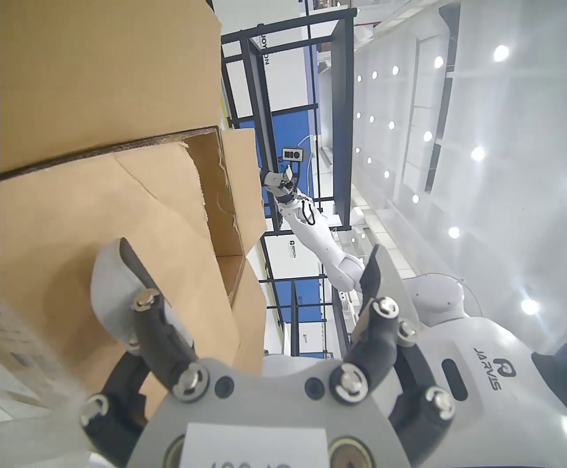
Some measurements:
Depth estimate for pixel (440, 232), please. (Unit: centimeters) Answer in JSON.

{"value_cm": 423.8}

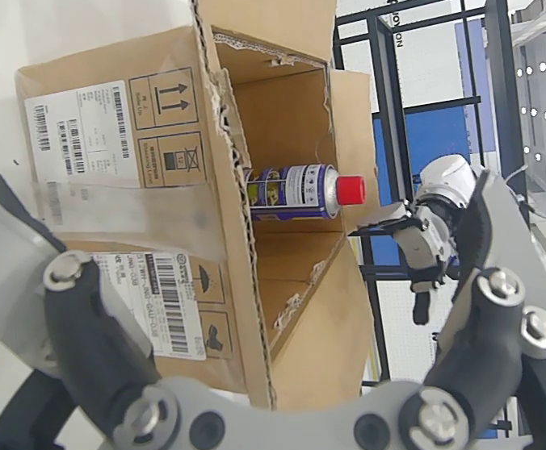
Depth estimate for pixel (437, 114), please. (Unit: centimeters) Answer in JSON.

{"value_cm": 291.8}

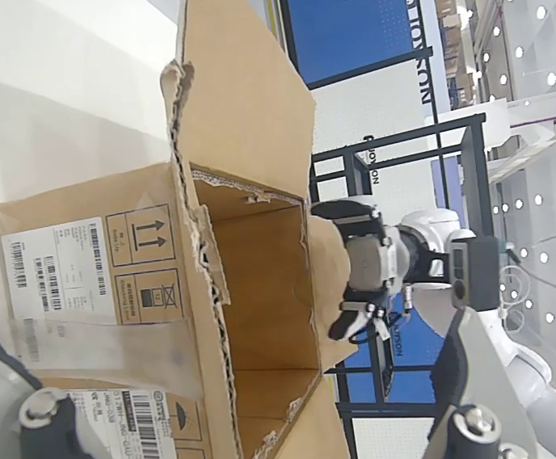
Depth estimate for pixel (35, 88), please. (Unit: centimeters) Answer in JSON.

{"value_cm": 33.9}

